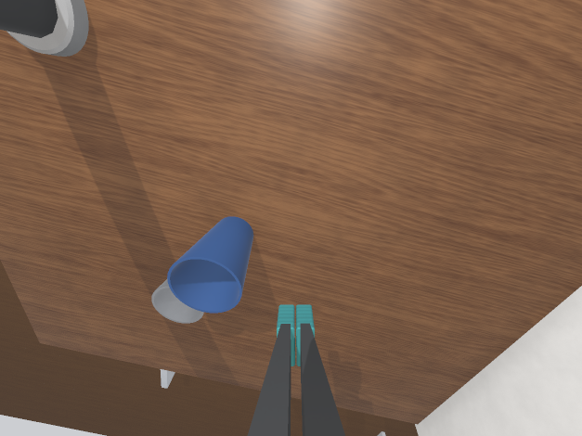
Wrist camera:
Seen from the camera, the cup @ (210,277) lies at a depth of 0.311 metres.
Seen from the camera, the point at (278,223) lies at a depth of 0.342 metres.
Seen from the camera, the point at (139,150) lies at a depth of 0.307 metres.
